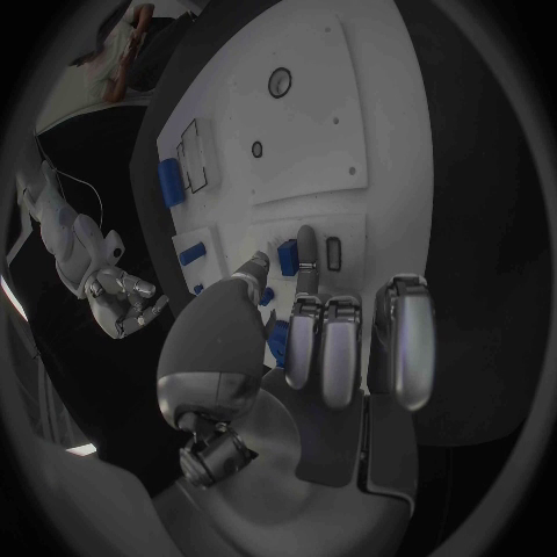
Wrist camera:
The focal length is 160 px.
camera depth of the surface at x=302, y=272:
12.6cm
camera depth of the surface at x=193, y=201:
21.2cm
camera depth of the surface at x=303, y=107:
8.9cm
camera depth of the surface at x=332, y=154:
9.5cm
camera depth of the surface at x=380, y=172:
8.9cm
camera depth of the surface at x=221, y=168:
16.1cm
